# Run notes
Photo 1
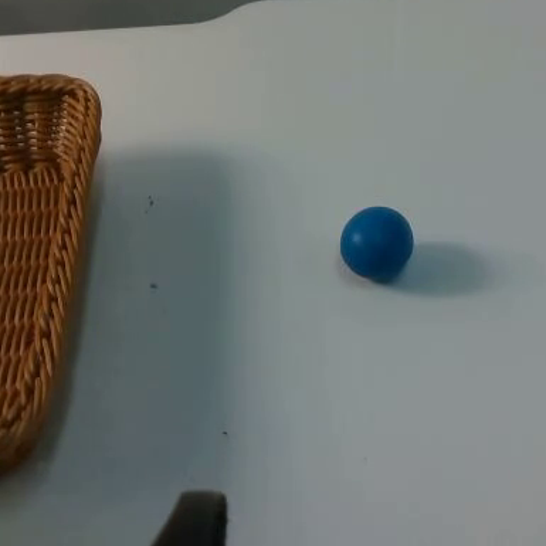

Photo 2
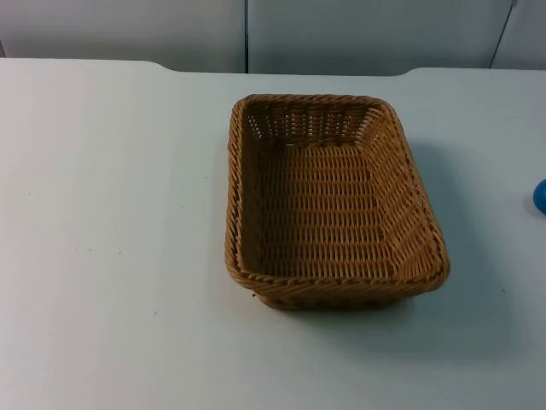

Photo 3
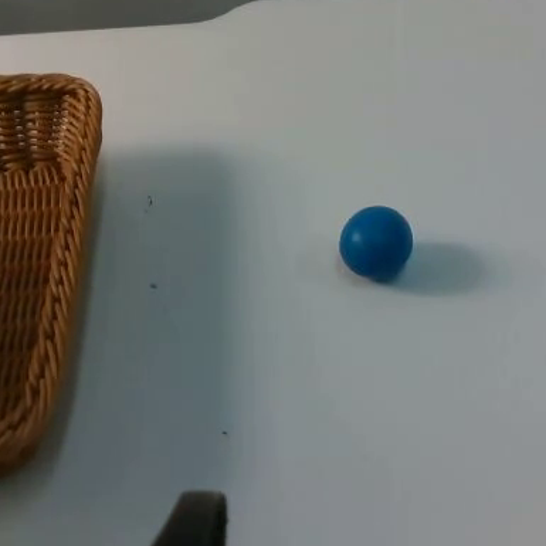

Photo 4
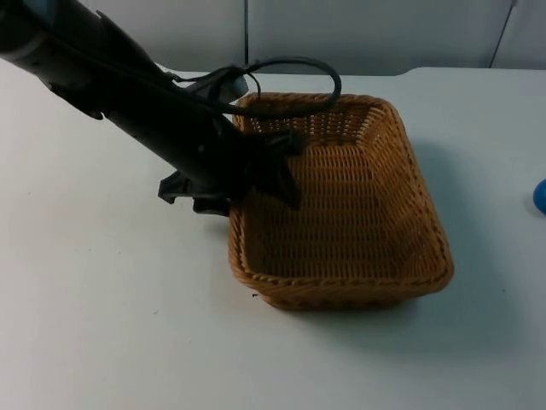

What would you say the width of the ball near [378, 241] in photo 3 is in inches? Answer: The width across the ball near [378, 241] in photo 3 works out to 1.6 in.
